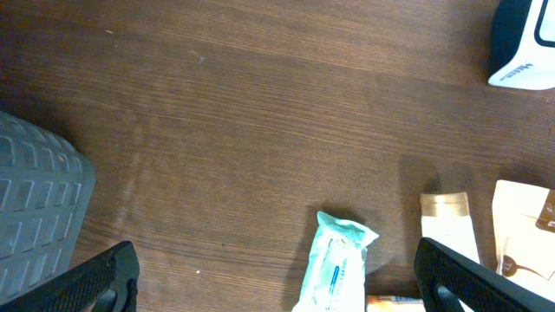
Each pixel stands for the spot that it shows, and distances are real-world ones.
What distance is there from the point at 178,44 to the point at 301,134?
0.655 ft

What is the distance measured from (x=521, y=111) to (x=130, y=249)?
0.474m

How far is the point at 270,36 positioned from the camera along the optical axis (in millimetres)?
372

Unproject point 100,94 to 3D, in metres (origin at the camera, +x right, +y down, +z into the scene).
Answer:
(-0.226, -0.078, 0.355)

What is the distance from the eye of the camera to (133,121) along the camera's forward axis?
35.2 cm

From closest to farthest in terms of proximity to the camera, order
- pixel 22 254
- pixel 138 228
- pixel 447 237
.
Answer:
1. pixel 22 254
2. pixel 447 237
3. pixel 138 228

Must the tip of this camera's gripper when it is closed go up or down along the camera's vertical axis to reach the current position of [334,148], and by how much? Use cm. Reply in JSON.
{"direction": "up", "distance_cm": 4.4}

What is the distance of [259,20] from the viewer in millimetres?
375

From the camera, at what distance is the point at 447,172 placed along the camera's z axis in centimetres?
35.6

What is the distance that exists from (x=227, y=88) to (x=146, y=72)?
0.349ft

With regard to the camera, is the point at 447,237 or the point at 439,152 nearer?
the point at 447,237

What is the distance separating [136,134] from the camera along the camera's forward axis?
1.147 feet

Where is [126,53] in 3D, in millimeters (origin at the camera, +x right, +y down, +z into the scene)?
(-198, -134, 363)

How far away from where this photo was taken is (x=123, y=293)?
0.087 metres

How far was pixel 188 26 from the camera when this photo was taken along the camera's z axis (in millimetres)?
371

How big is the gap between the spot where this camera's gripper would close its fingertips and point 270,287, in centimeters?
26.6

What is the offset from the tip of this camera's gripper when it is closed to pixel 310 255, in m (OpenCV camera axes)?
(0.038, 0.082, 0.233)

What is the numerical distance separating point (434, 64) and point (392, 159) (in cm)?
14.4

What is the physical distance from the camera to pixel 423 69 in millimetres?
373

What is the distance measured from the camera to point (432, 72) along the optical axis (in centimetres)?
37.3

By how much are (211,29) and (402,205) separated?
33.5 centimetres

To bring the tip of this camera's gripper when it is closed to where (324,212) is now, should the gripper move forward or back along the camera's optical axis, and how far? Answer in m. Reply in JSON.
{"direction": "forward", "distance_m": 0.239}

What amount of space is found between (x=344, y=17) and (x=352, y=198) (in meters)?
0.242

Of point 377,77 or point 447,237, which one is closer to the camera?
point 447,237

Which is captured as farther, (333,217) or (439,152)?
(439,152)

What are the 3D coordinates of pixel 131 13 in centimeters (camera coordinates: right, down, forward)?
(-19.5, -19.0, 37.0)

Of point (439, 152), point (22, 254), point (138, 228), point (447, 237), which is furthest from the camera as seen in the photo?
point (439, 152)
